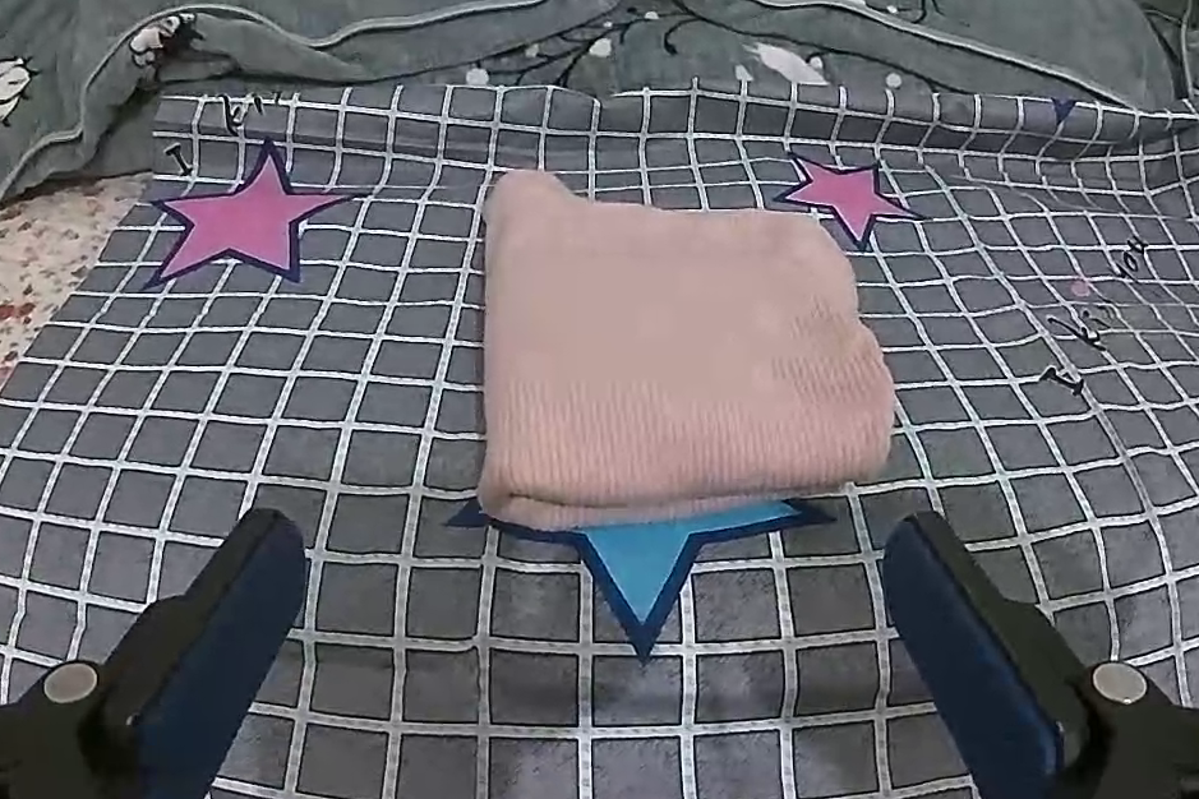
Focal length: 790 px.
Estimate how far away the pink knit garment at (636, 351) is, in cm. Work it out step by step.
True size ≈ 19.1 cm
Edge pixels: (484, 348), (882, 356)
Apparent size = √((882 − 484)² + (356 − 348)²) = 398 px
Depth = focal length × true size ÷ apparent size = 790 × 19.1 ÷ 398 = 37.9 cm
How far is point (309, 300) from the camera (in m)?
0.487
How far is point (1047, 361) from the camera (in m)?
0.437
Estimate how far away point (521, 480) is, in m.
0.322
